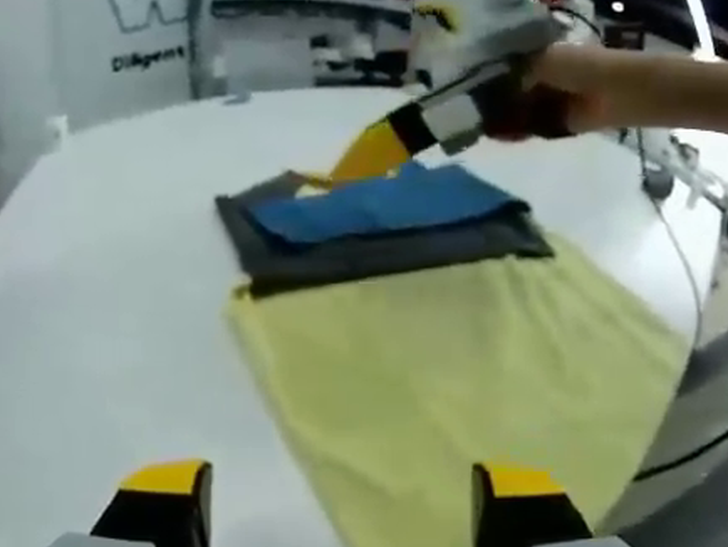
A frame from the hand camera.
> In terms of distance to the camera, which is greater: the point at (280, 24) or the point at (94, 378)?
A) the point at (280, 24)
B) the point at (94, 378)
A) the point at (280, 24)
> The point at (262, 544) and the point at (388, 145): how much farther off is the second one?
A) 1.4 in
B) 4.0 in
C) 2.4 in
B) 4.0 in
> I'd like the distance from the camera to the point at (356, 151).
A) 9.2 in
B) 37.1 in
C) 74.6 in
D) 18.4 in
A) 9.2 in
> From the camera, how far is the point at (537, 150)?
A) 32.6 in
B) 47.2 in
A) 32.6 in
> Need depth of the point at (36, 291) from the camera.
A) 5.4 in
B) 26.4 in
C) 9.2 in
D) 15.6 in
C) 9.2 in
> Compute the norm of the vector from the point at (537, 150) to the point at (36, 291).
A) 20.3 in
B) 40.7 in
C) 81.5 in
B) 40.7 in
